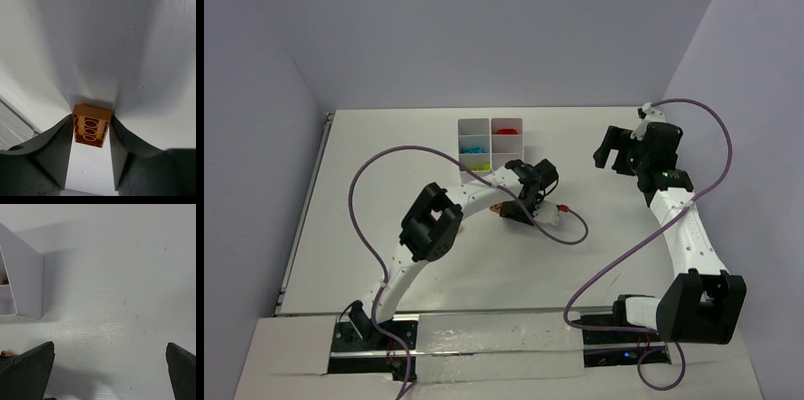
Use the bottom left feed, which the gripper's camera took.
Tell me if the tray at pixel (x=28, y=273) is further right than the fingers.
no
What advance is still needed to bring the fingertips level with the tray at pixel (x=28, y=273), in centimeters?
22.2 centimeters
